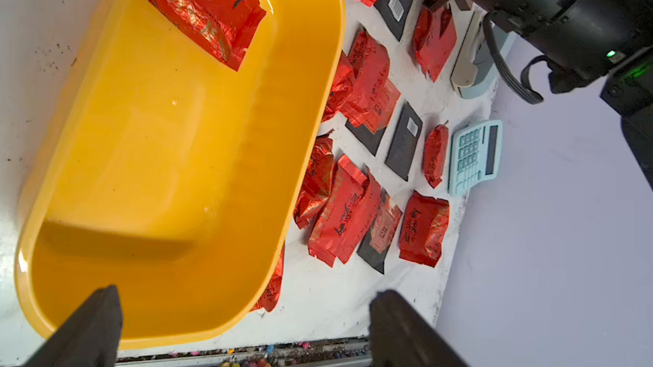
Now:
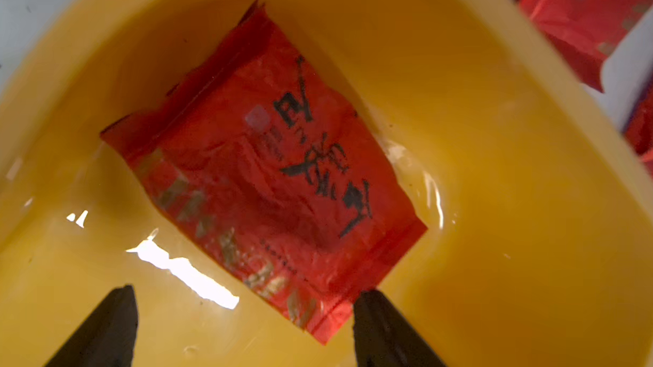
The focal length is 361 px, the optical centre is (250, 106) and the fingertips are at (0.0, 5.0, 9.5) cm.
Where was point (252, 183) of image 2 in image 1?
out of view
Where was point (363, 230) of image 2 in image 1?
[241, 6]
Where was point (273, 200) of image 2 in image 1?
out of view
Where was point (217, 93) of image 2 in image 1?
out of view
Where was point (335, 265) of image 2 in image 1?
[233, 24]
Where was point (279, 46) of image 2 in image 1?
out of view
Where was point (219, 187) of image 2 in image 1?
out of view
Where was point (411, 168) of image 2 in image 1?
out of view
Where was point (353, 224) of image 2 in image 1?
[237, 3]
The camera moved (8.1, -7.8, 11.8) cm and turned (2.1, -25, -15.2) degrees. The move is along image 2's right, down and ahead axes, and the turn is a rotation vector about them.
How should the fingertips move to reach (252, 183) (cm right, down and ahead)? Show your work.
In image 1: out of view, so can't triangulate
Estimated depth ~ 9.8 cm
Right of the camera ~ 0.1 cm
Down from the camera ~ 1.9 cm
Offset = (right, down, depth) - fingertips = (0.1, 1.9, 9.8) - (0.0, 5.0, 9.5) = (0.1, -3.1, 0.3) cm
Is that point where the fingertips would close? no
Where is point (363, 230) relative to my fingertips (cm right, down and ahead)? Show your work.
In image 1: (241, 6)
Lens distortion: small, but non-square pixels can throw off triangulation
Estimated depth ~ 11.2 cm
Right of the camera ~ 3.5 cm
Down from the camera ~ 3.6 cm
Offset = (right, down, depth) - fingertips = (3.5, 3.6, 11.2) - (0.0, 5.0, 9.5) = (3.5, -1.4, 1.7) cm
Is that point where the fingertips would close? no
